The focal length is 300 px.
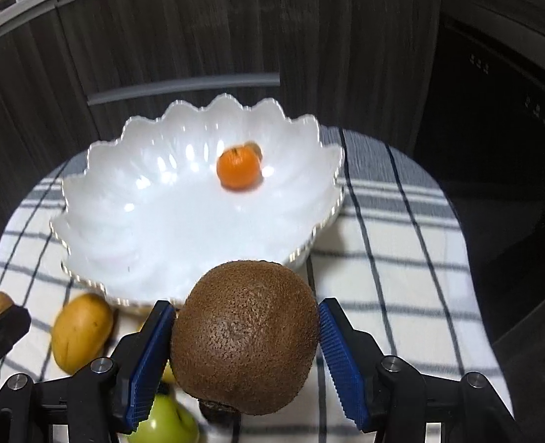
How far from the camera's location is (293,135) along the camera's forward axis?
0.33 meters

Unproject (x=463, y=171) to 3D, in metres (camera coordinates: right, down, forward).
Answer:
(0.420, -0.108, 0.569)

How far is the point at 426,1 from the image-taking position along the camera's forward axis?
529 mm

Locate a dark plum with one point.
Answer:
[214, 411]

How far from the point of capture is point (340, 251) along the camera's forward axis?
28.3 centimetres

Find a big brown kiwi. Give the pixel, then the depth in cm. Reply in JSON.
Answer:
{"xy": [246, 339], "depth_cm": 9.1}

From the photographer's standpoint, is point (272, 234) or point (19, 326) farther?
point (272, 234)

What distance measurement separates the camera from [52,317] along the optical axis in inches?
9.04

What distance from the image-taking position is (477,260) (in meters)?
0.52

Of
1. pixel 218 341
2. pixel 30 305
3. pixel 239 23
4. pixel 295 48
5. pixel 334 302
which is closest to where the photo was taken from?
pixel 218 341

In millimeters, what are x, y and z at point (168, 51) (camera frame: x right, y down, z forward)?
(-260, -441, 666)

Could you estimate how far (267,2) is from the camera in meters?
0.58

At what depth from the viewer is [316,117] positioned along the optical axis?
0.81m

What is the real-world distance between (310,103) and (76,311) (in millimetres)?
744

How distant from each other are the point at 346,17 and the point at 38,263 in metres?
0.77

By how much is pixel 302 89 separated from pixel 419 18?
377mm

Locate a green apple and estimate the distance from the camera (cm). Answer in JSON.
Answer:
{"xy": [165, 428], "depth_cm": 14.2}

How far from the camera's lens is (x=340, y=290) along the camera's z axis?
25.4 cm

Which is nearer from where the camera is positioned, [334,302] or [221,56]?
[334,302]

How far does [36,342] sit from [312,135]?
34.9 cm
